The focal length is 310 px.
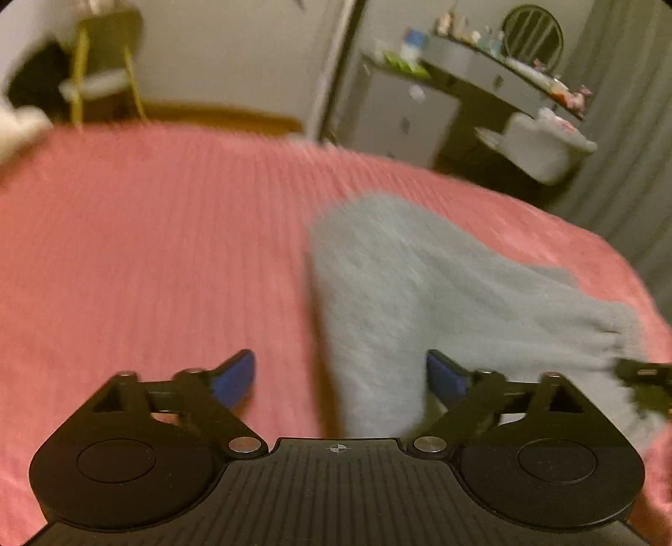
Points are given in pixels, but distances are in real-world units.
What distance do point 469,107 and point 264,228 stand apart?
4.472 feet

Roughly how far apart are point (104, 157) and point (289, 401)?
365 millimetres

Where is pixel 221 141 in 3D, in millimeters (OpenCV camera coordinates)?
(-158, -177, 367)

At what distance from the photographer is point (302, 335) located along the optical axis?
0.724 ft

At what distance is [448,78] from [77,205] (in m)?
1.440

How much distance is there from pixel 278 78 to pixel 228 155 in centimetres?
146.9

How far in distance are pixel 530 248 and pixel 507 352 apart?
0.290 m

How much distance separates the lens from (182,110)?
148.2cm

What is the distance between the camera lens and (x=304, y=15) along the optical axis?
47.46 inches

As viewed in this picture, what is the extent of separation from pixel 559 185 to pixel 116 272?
1.836 metres

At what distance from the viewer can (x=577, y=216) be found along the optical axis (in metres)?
1.251

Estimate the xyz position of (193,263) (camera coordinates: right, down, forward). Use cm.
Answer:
(-11.9, -0.9, 23.5)

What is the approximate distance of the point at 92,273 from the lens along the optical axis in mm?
197

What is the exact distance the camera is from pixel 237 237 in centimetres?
26.5

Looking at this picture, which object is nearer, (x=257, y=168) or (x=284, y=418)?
(x=284, y=418)

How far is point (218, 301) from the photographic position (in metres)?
0.219

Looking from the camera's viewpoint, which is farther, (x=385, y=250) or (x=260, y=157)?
(x=260, y=157)

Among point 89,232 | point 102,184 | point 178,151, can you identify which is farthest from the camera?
point 178,151

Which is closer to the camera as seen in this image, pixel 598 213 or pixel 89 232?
pixel 89 232

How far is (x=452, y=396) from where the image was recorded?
115 mm

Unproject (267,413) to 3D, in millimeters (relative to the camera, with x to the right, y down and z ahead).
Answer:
(-45, 84, 175)

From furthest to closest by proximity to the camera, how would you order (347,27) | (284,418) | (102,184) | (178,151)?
(347,27) → (178,151) → (102,184) → (284,418)

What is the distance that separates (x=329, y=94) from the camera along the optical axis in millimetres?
1307
